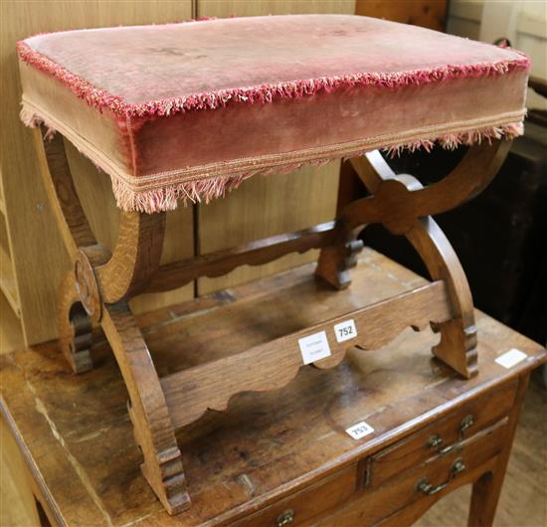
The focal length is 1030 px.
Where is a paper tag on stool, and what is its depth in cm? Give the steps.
Position in the image: (314, 347)
Endpoints: (302, 357), (326, 338)
Apparent size = √((326 − 302)² + (357 − 338)²) = 31 px
Actual size ≈ 3.7 cm
Depth = focal length × actual size / apparent size = 1030 × 3.7 / 31 = 122.9 cm
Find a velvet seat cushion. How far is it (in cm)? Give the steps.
Position in the image: (261, 98)
Endpoints: (22, 110), (523, 87)
Apparent size = √((523 − 22)² + (110 − 87)²) = 502 px
Actual size ≈ 53.7 cm
Depth = focal length × actual size / apparent size = 1030 × 53.7 / 502 = 110.2 cm
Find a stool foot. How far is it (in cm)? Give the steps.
Position in the image: (147, 408)
Endpoints: (115, 304), (179, 511)
Apparent size = √((179 − 115)² + (511 − 304)²) = 217 px
Actual size ≈ 24.2 cm
Depth = focal length × actual size / apparent size = 1030 × 24.2 / 217 = 114.9 cm
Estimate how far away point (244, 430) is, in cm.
130.4
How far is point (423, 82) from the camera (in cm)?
114.7
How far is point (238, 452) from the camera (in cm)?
126.4
